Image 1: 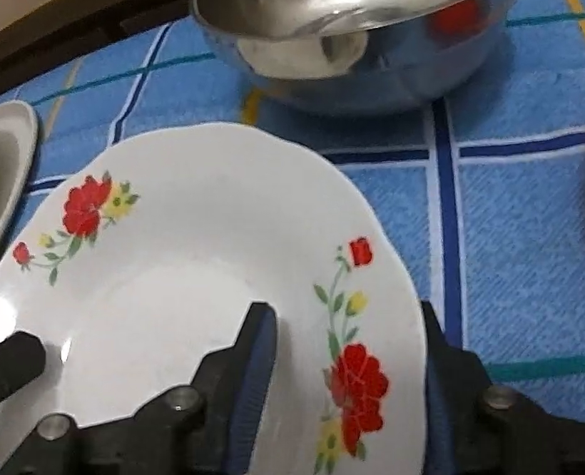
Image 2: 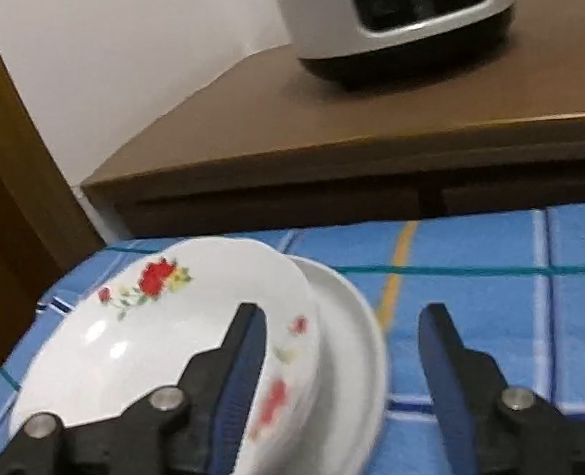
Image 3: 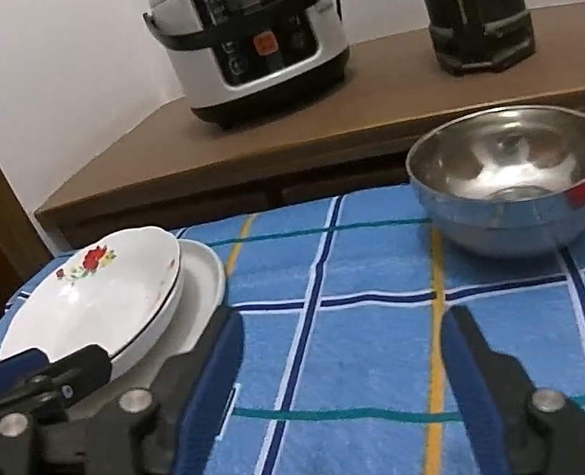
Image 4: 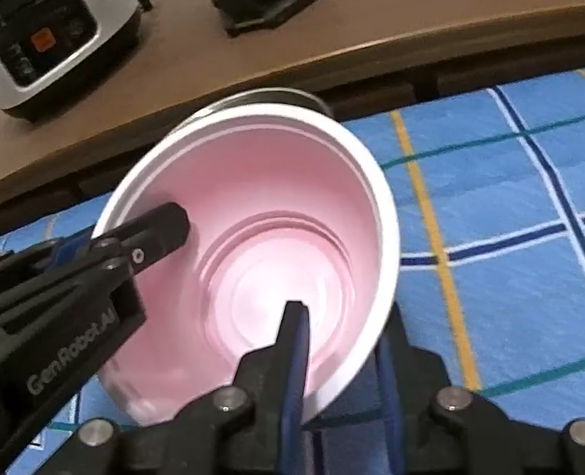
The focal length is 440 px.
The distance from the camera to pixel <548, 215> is 22 cm.
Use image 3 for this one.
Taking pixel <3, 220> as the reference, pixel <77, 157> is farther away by 14 cm.
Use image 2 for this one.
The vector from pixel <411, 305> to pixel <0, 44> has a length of 45 cm.
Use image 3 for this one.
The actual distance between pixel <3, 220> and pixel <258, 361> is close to 45 cm.
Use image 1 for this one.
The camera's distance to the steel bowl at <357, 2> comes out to 17 cm.
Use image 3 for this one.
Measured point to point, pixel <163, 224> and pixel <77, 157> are 28 cm apart.
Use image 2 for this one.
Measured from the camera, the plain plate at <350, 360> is 19 cm away.
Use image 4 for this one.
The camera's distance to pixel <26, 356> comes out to 8 cm.
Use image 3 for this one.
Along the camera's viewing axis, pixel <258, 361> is 25 cm out.
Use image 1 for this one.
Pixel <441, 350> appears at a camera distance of 9 cm.
